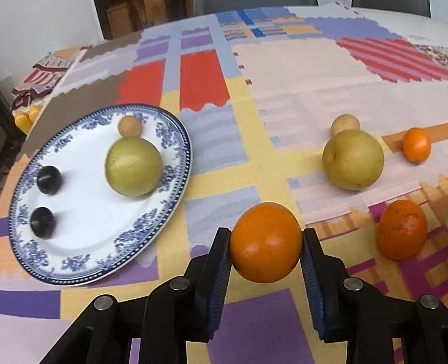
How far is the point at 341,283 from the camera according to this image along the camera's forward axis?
0.07 meters

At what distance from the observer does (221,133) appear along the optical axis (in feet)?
0.84

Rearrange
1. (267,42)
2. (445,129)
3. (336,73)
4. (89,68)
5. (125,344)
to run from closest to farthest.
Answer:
(125,344)
(445,129)
(336,73)
(267,42)
(89,68)

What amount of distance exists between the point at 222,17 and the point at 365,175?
55.4 centimetres

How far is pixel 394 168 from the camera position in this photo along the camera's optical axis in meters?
0.20

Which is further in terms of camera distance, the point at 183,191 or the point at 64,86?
the point at 64,86

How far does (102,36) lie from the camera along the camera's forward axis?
3.460ft

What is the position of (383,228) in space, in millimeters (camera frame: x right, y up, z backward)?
(104, -33, -146)

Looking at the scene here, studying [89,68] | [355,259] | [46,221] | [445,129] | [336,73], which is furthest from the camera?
[89,68]

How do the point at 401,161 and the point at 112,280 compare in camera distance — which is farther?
the point at 401,161

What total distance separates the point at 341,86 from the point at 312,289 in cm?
29.1

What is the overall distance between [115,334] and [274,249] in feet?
0.21

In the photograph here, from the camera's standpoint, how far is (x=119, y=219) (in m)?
0.20

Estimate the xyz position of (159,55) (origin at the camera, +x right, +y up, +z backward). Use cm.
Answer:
(-12.3, 22.4, -42.1)

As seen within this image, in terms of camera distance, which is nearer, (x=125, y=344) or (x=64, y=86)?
(x=125, y=344)

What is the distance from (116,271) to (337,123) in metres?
0.23

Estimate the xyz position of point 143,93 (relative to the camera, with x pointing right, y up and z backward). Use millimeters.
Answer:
(-115, 119, -335)

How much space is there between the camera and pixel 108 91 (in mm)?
361

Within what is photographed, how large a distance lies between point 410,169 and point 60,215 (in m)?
0.34

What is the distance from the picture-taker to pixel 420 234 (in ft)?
0.41

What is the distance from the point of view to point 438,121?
233 mm

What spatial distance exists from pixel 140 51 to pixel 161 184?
0.38 meters

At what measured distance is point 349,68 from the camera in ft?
1.05
